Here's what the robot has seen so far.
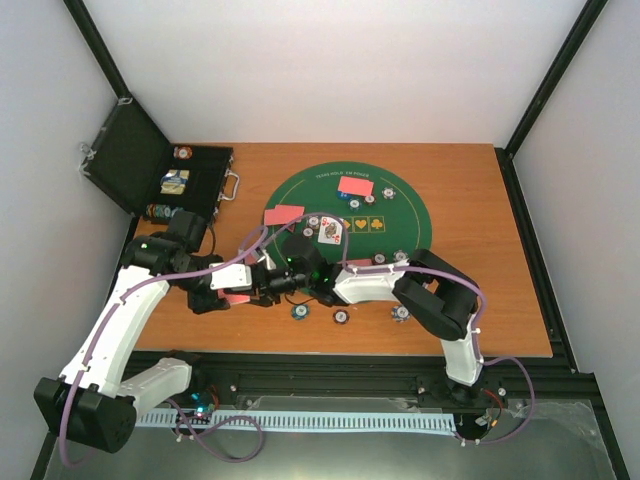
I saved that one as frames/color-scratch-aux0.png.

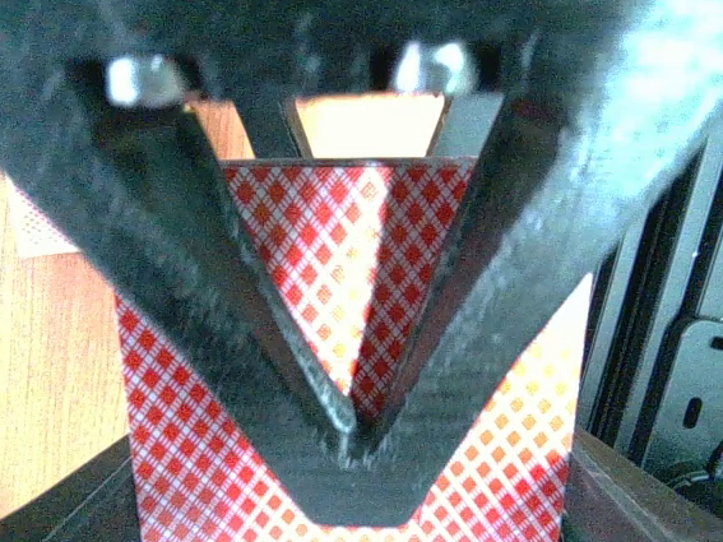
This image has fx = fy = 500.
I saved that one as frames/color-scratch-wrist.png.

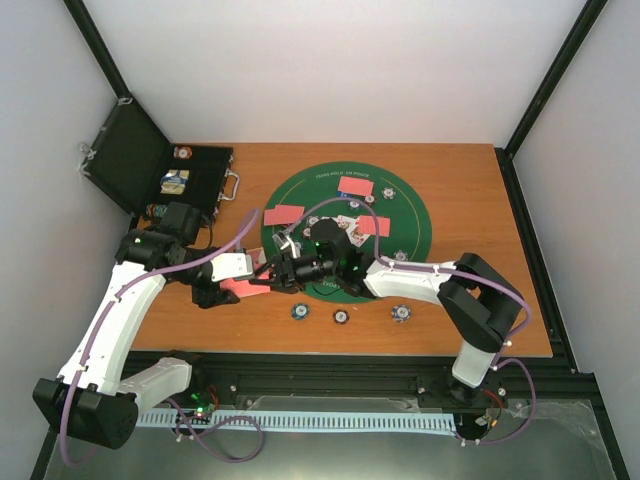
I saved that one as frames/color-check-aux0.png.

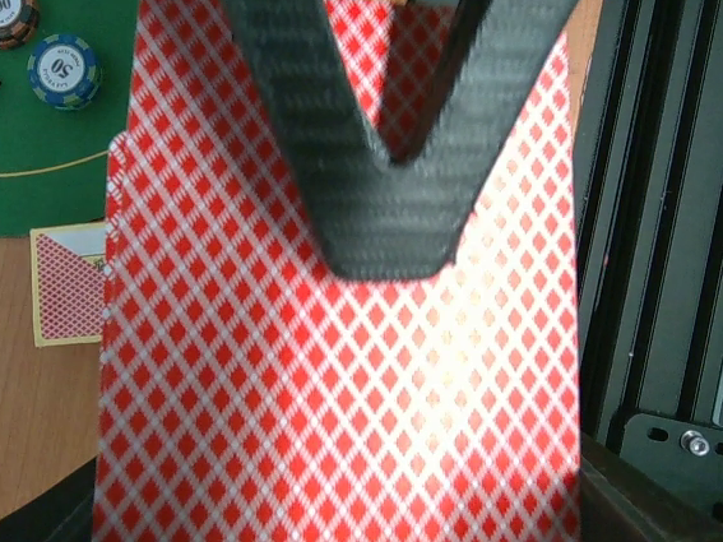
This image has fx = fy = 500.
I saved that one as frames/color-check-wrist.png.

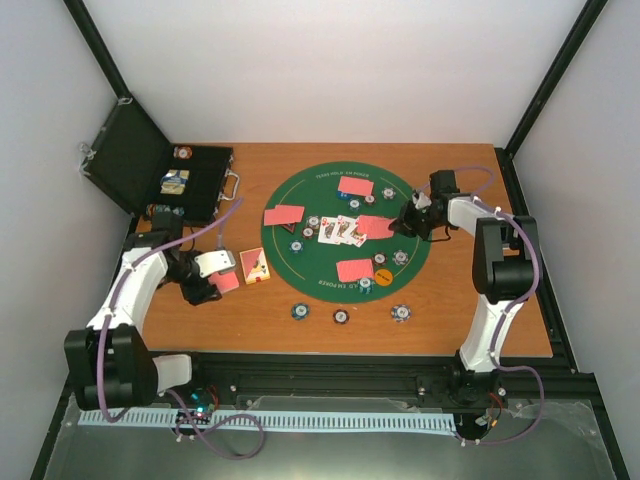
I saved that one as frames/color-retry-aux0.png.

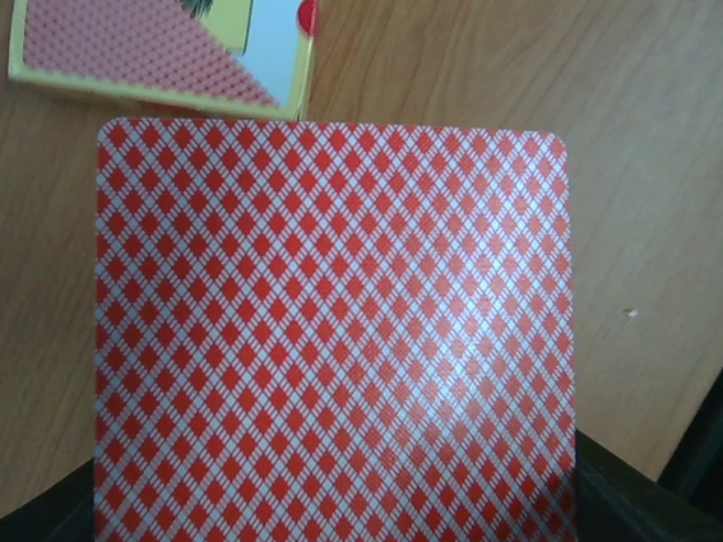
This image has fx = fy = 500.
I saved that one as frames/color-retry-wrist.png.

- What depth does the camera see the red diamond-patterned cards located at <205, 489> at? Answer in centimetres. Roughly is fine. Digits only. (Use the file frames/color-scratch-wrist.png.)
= 7
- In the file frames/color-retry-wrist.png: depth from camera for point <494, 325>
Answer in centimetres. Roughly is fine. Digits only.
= 7
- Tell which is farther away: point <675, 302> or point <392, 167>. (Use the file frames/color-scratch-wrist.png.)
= point <675, 302>
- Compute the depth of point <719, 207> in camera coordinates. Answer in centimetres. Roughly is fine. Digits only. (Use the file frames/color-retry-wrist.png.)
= 18
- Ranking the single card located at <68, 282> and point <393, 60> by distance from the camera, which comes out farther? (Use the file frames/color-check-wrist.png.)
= single card located at <68, 282>
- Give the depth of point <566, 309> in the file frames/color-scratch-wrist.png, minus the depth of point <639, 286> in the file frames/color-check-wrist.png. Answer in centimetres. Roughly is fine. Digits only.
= -21
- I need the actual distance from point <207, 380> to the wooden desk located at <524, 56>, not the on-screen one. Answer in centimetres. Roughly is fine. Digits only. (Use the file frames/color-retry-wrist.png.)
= 16
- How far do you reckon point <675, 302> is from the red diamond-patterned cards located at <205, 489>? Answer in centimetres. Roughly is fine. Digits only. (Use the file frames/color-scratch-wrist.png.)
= 24
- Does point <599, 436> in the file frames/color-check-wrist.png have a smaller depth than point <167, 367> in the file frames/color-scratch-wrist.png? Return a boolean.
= false
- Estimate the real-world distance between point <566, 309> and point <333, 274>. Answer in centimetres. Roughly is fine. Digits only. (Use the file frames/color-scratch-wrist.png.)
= 3
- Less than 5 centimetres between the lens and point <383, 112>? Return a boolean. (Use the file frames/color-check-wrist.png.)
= false
